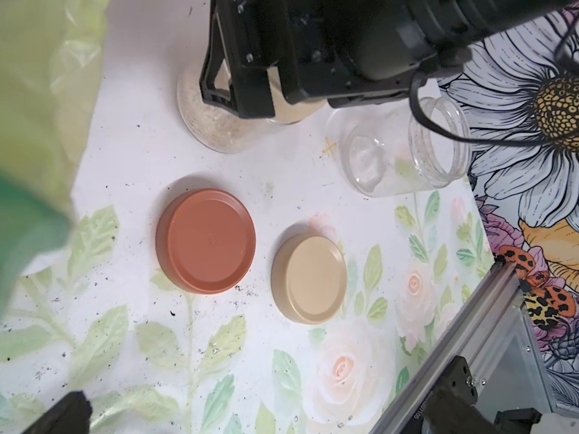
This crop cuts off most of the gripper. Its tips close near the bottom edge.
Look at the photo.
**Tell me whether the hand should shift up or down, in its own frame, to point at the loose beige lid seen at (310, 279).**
Down.

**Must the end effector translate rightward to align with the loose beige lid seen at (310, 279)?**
Yes.

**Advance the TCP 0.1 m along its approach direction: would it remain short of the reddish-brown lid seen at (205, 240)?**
Yes.

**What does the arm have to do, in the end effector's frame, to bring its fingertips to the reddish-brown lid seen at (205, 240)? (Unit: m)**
0.047 m to the left, 0.058 m down, 0.182 m forward.

